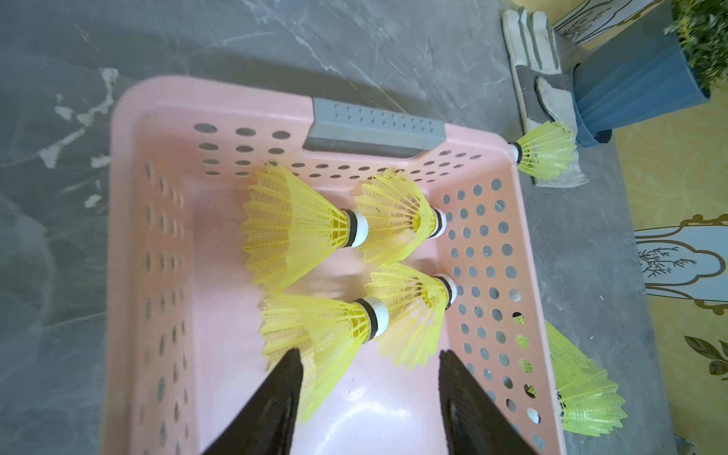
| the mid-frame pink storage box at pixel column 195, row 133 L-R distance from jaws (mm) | 69 to the left |
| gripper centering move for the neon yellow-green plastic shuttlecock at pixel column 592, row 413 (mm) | 212 to the right; 170 down |
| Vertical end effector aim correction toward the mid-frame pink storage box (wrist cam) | up |
